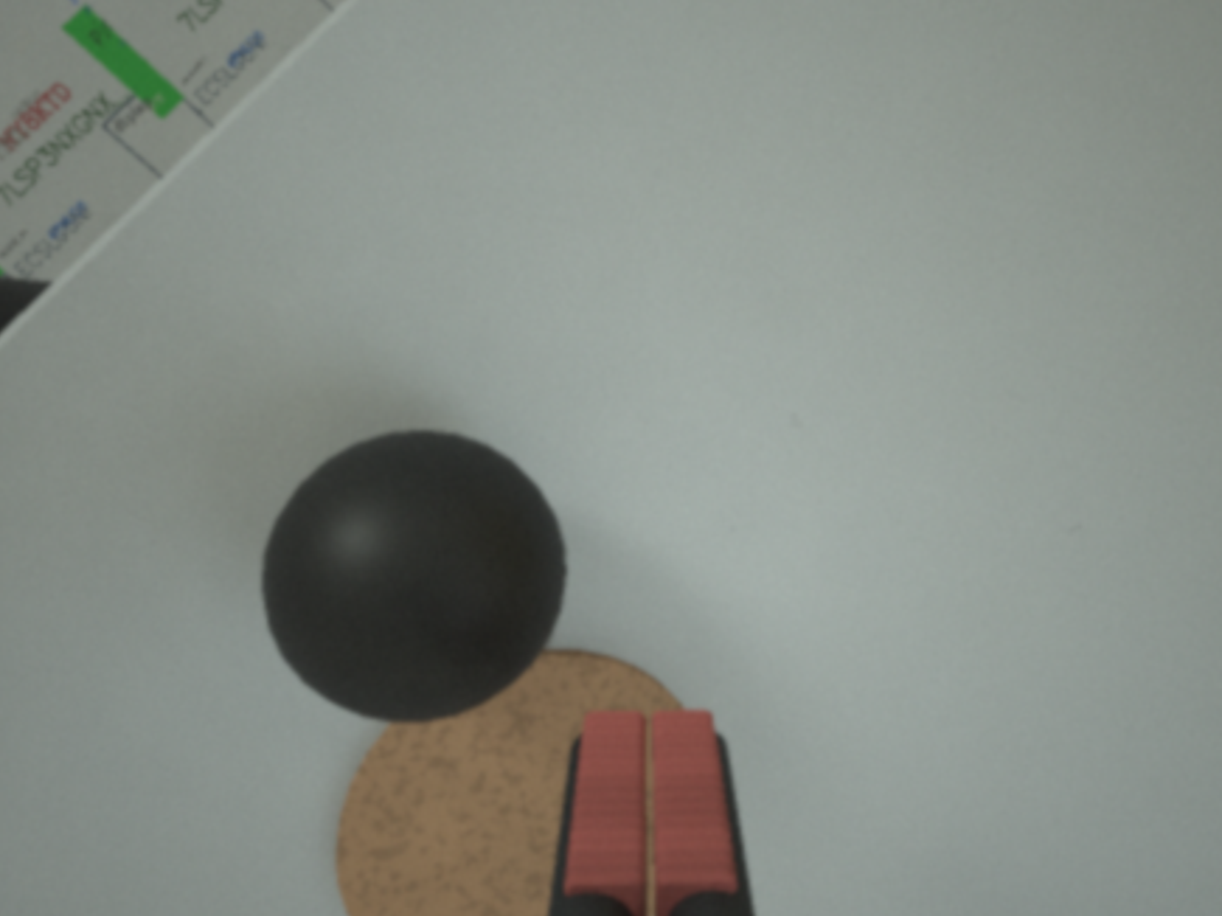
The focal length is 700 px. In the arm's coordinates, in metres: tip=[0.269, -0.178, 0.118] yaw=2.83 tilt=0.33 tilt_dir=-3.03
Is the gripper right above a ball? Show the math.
Ball: at (414, 577)
Spot straight below the gripper: (555, 588)
Offset right in the image ≈ -0.032 m
Offset up in the image ≈ 0.027 m
Image right, in the arm's axes = (cos(yaw), sin(yaw)) = (cos(2.83), sin(2.83)) = (-0.952, 0.307)
Image up, in the arm's axes = (-sin(yaw), cos(yaw)) = (-0.307, -0.952)
Move = offset right × image right + offset up × image up = -0.032 × (-0.952, 0.307) + 0.027 × (-0.307, -0.952) = (0.022, -0.036) m
Goal = tip + move = (0.269, -0.178) + (0.022, -0.036) = (0.291, -0.214) m
Distance to move = √(0.022² + (-0.036)²) = 0.042 m
Lined up (within 0.02 m)? 0.042 ≥ 0.02, so no
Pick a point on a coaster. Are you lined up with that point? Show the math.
Coaster: at (478, 821)
Spot straight below the gripper: (555, 588)
Offset right in the image ≈ -0.023 m
Offset up in the image ≈ -0.060 m
Image right, in the arm's axes = (cos(yaw), sin(yaw)) = (cos(2.83), sin(2.83)) = (-0.952, 0.307)
Image up, in the arm's axes = (-sin(yaw), cos(yaw)) = (-0.307, -0.952)
Move = offset right × image right + offset up × image up = -0.023 × (-0.952, 0.307) + (-0.060) × (-0.307, -0.952) = (0.040, 0.050) m
Goal = tip + move = (0.269, -0.178) + (0.040, 0.050) = (0.309, -0.128) m
Distance to move = √(0.040² + 0.050²) = 0.064 m
Lined up (within 0.02 m)? 0.064 ≥ 0.02, so no
